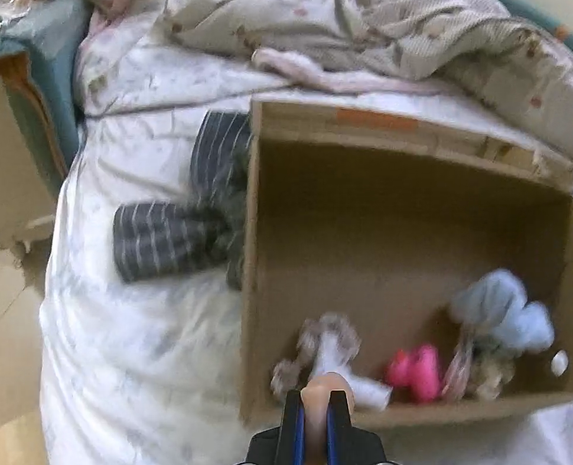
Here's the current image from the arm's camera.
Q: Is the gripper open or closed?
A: The gripper looks closed.
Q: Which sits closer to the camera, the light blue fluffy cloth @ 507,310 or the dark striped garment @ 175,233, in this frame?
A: The light blue fluffy cloth is closer to the camera.
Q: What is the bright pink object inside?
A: The cardboard box
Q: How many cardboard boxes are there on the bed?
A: There is one cardboard box on the bed.
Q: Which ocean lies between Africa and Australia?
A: The Indian Ocean
